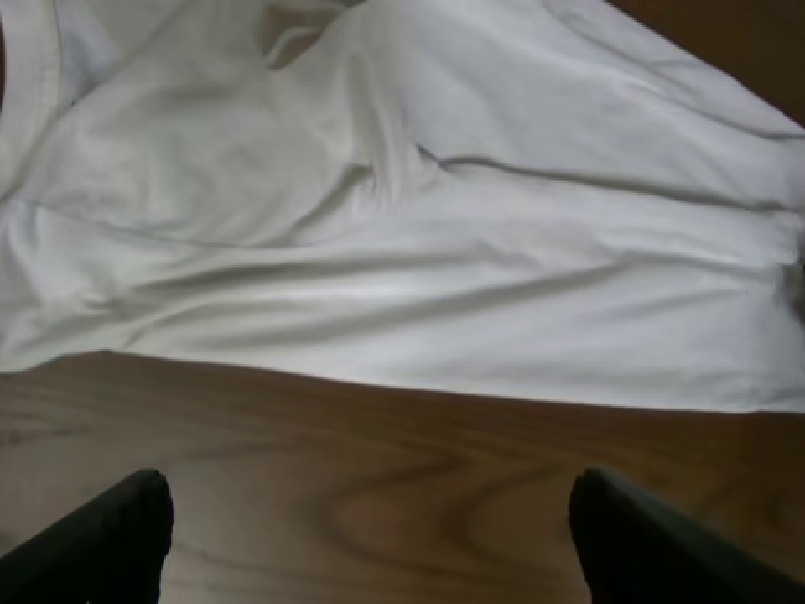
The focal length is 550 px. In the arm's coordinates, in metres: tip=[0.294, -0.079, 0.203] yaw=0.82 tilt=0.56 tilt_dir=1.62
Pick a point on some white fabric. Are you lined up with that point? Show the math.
White fabric: at (448, 195)
Going straight down, the gripper lands at: (215, 342)
Offset right in the image ≈ 0.139 m
Offset up in the image ≈ 0.084 m
Image right, in the arm's axes = (cos(yaw), sin(yaw)) = (cos(0.82), sin(0.82)) = (0.682, 0.731)
Image up, in the arm's axes = (-sin(yaw), cos(yaw)) = (-0.731, 0.682)
Move = offset right × image right + offset up × image up = 0.139 × (0.682, 0.731) + 0.084 × (-0.731, 0.682) = (0.033, 0.159) m
Target = tip + move = (0.294, -0.079) + (0.033, 0.159) = (0.327, 0.080) m
Distance to move = √(0.033² + 0.159²) = 0.162 m
Lined up (within 0.02 m)? 0.162 ≥ 0.02, so no
